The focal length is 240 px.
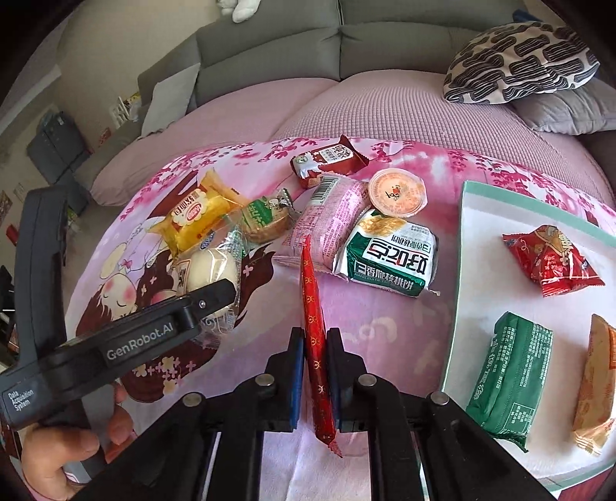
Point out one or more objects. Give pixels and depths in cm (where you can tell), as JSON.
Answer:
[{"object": "red bag", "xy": [551, 258]}, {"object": "jelly cup", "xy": [397, 191], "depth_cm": 17.5}, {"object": "flat red packet", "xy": [314, 324], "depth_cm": 11.3}, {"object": "dark red pack", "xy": [327, 160], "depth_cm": 23.5}, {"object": "pink pack", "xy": [327, 216], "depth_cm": 17.2}, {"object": "green-white pack", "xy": [389, 258], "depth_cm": 14.8}]

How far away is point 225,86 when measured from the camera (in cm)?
77.6

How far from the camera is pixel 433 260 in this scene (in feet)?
0.482

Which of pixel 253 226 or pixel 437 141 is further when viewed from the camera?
pixel 437 141

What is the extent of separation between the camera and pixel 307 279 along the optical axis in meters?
0.139

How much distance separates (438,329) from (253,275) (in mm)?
154

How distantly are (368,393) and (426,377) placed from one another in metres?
0.079

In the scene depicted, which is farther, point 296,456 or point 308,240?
point 308,240

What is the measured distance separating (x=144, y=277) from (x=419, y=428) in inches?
11.99

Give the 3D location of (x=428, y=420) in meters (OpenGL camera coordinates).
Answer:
(0.038, -0.049, -0.061)

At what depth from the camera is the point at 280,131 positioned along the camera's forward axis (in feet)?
1.356

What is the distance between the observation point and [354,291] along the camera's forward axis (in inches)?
6.72

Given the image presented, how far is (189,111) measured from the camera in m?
0.905

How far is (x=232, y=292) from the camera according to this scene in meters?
0.165

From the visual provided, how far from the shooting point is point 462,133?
257 mm

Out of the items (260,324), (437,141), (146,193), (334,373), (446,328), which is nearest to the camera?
(334,373)

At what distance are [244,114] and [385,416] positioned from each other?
69.9 centimetres

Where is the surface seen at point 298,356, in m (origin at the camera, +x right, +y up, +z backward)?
(-0.006, -0.035, -0.096)
